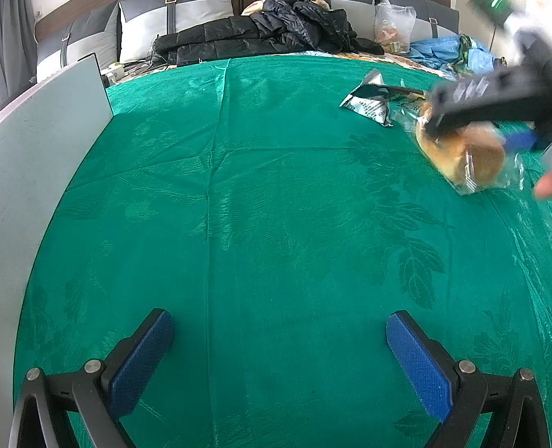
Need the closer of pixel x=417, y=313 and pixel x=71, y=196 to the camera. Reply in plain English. Between pixel x=417, y=313 and pixel x=71, y=196, the lens is nearest to pixel x=417, y=313.
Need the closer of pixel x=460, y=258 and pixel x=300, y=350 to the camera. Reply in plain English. Between pixel x=460, y=258 and pixel x=300, y=350, the lens is nearest to pixel x=300, y=350.
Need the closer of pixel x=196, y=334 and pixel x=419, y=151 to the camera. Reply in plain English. Between pixel x=196, y=334 and pixel x=419, y=151, the lens is nearest to pixel x=196, y=334.
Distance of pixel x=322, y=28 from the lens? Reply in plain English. From the viewpoint of this photo, pixel x=322, y=28 is 0.664 meters away.
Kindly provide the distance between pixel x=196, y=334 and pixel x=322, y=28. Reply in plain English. The straight-line distance between pixel x=196, y=334 and pixel x=322, y=28 is 0.937 meters.
